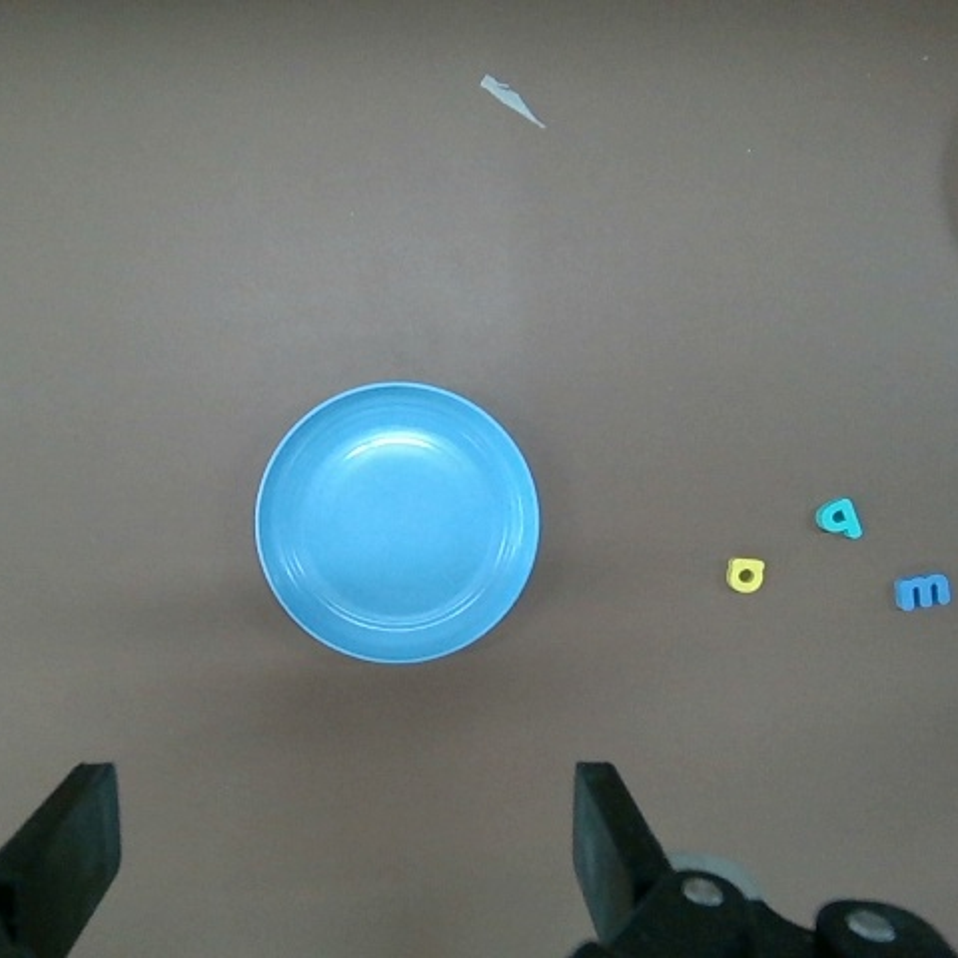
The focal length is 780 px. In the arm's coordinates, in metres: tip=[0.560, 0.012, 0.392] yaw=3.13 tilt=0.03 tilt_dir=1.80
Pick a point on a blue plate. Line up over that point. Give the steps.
Blue plate: at (398, 497)
Where the gripper would land: (379, 510)
Error right in the picture ≈ 0.014 m
Error up in the picture ≈ 0.009 m
Picture right, in the arm's axes = (cos(yaw), sin(yaw)) = (cos(3.13), sin(3.13)) = (-1.000, 0.012)
Picture up, in the arm's axes = (-sin(yaw), cos(yaw)) = (-0.012, -1.000)
Move = error right × picture right + error up × picture up = 0.014 × (-1.000, 0.012) + 0.009 × (-0.012, -1.000) = (-0.014, -0.009) m
Target = tip + move = (0.560, 0.012) + (-0.014, -0.009) = (0.546, 0.003) m
Distance to move = √((-0.014)² + (-0.009)²) = 0.017 m
Lined up already (within 0.02 m)? 0.017 < 0.02, so yes
